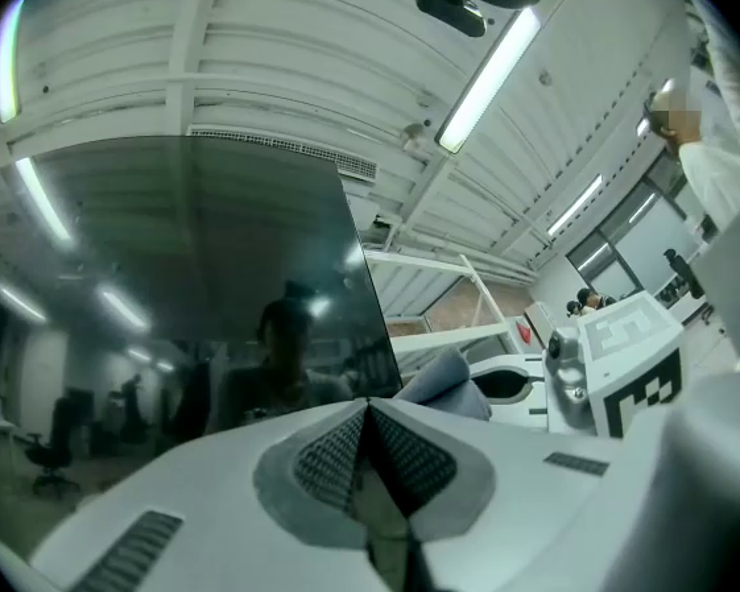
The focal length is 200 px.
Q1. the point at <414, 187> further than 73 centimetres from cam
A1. Yes.

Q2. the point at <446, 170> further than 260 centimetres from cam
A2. No.

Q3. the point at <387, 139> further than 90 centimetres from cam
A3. Yes.

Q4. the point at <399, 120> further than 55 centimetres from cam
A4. Yes.

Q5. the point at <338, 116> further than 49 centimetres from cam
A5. Yes.

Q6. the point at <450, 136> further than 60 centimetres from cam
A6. Yes.

